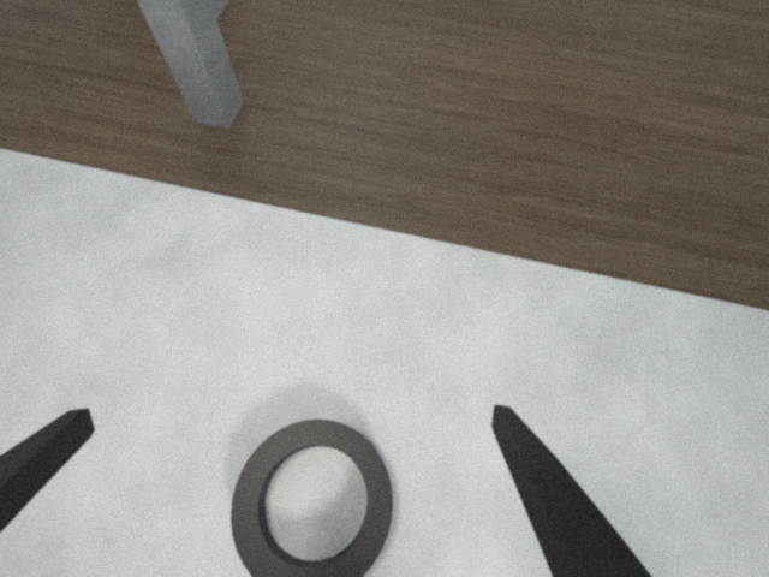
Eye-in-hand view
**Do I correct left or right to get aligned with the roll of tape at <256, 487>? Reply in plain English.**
Compared with the jaws, the roll of tape at <256, 487> is off to the left.

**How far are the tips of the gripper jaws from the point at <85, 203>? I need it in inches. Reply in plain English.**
The point at <85, 203> sits 16.8 inches from the gripper's fingertips.

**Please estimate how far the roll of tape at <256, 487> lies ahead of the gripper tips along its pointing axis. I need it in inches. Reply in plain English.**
The approach-axis offset between the TCP and the roll of tape at <256, 487> is 5.5 inches.

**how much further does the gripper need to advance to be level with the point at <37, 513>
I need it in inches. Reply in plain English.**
Along the gripper's pointing direction, the point at <37, 513> lies ahead of the fingertips by 5.7 inches.

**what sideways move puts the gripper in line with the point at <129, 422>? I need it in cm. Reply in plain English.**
Measured left/right from the fingertips, the point at <129, 422> sits 17.6 centimetres left.

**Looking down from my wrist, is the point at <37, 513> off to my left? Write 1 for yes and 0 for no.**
1

